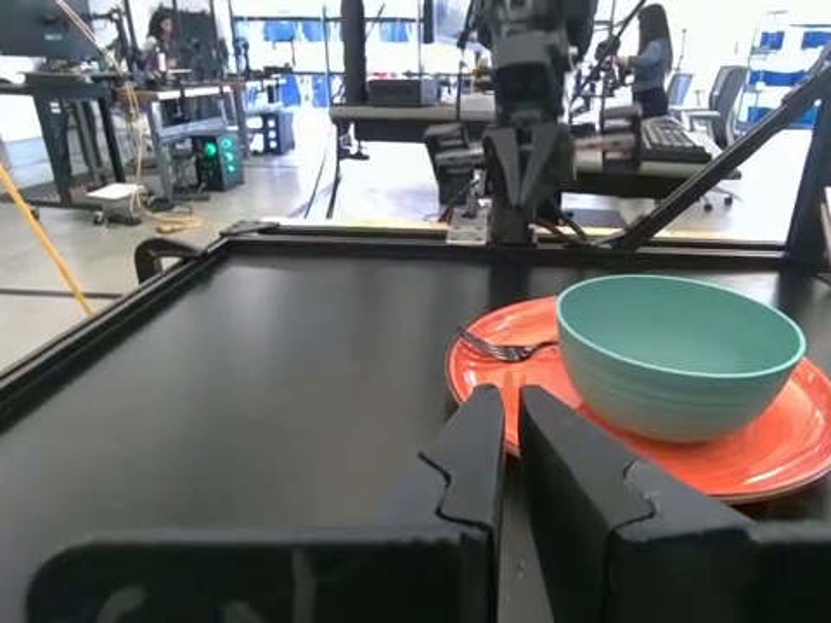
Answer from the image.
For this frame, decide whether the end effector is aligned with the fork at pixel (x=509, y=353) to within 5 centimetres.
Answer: No.
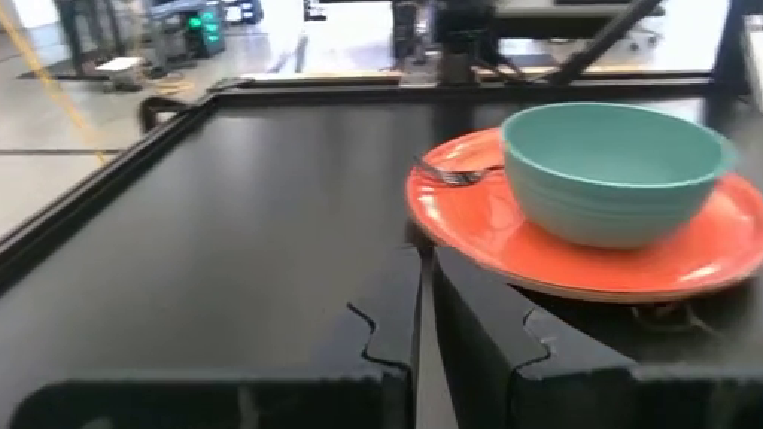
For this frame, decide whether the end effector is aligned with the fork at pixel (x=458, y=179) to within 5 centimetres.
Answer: No.
